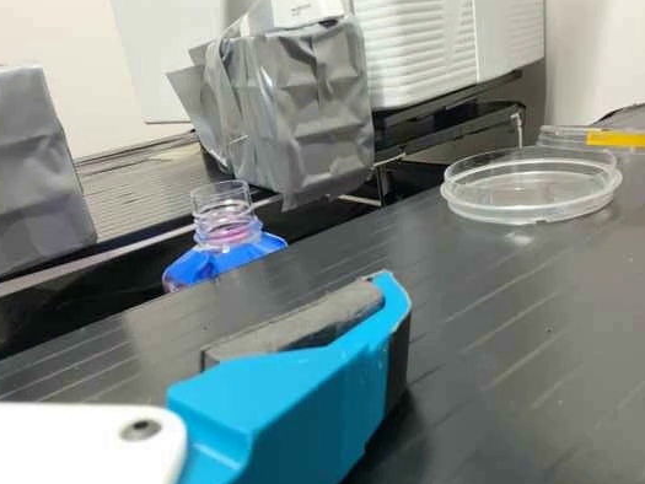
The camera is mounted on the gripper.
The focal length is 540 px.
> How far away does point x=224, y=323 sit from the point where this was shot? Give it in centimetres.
22.9 cm
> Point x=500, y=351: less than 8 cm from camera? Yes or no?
no
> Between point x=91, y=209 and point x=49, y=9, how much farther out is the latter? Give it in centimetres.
22.4 cm
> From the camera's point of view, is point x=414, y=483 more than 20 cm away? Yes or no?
no
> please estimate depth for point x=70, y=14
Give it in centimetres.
71.7 cm
